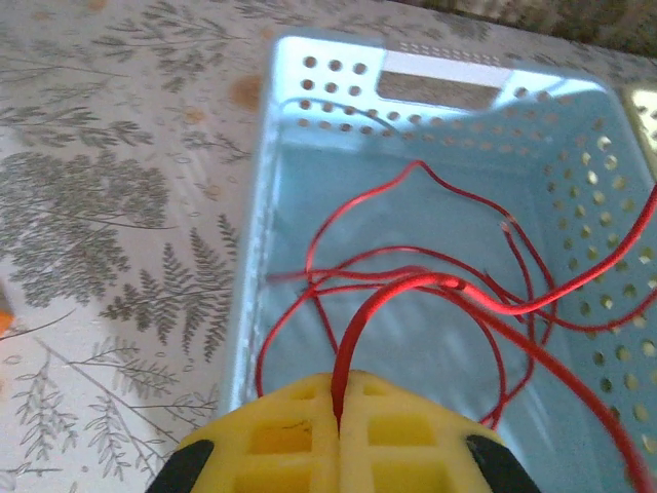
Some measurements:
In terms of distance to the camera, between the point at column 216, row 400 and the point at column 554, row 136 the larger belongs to the point at column 554, row 136.
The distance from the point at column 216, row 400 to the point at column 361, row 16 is 13.6 inches.
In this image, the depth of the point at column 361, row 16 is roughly 14.5 inches.
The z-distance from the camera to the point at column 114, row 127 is 10.7 inches.
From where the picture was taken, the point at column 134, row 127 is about 10.8 inches away.
